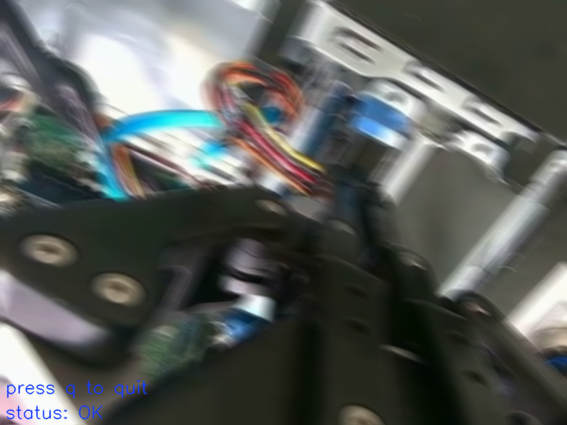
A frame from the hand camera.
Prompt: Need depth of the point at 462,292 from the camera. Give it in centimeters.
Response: 11.8 centimeters

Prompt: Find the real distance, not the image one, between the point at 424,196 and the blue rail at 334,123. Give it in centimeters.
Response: 13.6 centimeters

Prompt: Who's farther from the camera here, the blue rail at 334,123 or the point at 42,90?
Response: The point at 42,90

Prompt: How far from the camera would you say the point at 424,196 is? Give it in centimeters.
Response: 28.2 centimeters

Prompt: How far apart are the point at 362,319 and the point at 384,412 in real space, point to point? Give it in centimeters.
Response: 2.0 centimeters

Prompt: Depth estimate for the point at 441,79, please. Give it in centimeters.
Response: 13.6 centimeters

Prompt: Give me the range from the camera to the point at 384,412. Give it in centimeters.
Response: 6.5 centimeters

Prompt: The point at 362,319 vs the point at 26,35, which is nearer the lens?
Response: The point at 362,319

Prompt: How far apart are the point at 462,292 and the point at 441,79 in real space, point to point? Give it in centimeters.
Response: 6.3 centimeters

